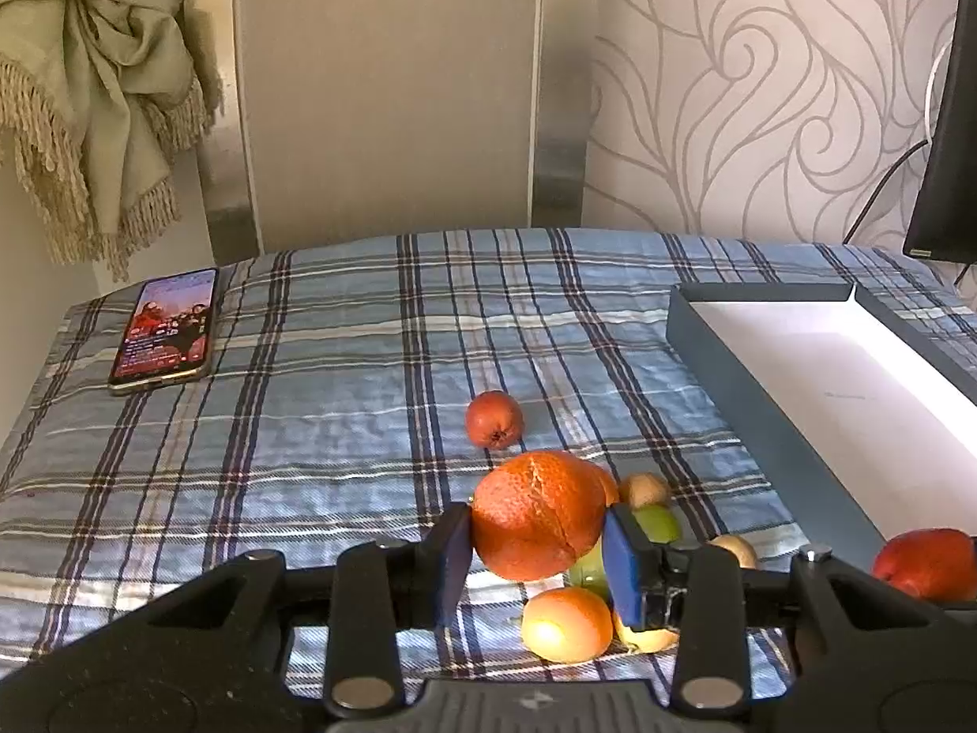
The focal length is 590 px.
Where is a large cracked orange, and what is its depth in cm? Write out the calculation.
Position in the image: (538, 513)
Endpoints: (532, 451), (545, 576)
Apparent span = √((545 − 532)² + (576 − 451)²) = 126 px
Physical span ≈ 3.3 cm
Distance = focal length × physical span ÷ apparent span = 590 × 3.3 ÷ 126 = 15.5 cm
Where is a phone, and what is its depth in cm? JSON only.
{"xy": [165, 345], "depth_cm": 36.4}
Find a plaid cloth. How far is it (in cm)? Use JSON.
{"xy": [323, 437], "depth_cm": 31.2}
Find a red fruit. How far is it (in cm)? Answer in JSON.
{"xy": [924, 562], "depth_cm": 13.2}
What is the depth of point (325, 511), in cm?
26.8
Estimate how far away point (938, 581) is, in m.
0.13
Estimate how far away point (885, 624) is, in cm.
7.2
